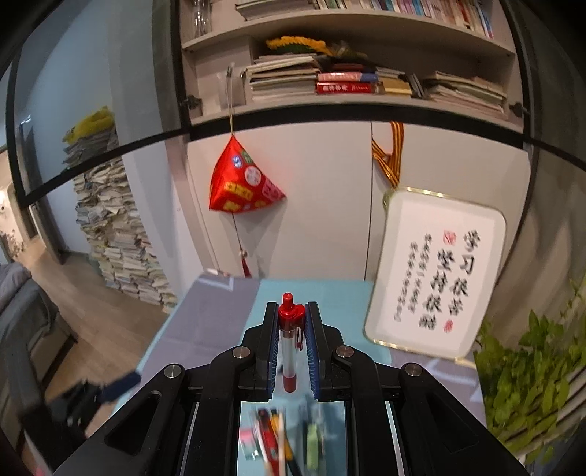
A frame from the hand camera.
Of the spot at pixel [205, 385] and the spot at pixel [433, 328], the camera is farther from the spot at pixel [433, 328].
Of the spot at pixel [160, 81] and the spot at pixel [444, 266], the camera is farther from the spot at pixel [160, 81].
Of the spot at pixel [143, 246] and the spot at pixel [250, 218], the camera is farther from the spot at pixel [143, 246].
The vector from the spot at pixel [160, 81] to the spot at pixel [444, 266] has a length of 30.3 inches.
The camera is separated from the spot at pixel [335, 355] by 3.1 inches.
